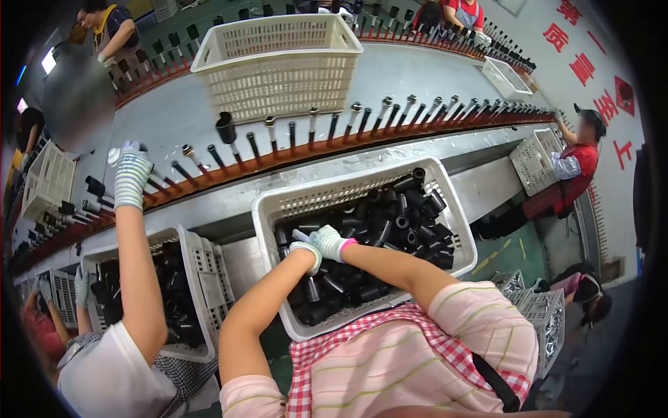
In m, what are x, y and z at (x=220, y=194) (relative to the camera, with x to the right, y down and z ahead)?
(-0.299, -0.010, 0.564)

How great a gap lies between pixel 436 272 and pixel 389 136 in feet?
1.593

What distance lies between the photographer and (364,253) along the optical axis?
47.0 cm

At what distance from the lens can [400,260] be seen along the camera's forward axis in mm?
385

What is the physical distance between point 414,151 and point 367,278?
0.455 m

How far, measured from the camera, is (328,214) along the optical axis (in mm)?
687

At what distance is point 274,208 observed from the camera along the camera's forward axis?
1.857 ft

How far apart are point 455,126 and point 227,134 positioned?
0.857 m

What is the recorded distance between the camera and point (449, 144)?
0.732 m

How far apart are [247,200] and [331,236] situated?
0.823 feet

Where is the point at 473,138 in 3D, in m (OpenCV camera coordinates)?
(0.669, -0.271, 0.762)

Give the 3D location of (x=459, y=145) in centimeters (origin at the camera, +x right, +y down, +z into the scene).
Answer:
(55.5, -22.0, 73.8)

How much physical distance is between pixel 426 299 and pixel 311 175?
450 mm

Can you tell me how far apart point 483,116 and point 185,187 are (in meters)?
1.207

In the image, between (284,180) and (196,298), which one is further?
(284,180)

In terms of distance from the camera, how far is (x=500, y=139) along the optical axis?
31.11 inches

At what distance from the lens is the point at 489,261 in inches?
55.65

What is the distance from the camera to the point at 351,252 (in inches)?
19.51

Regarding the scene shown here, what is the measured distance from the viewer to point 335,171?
2.072 ft
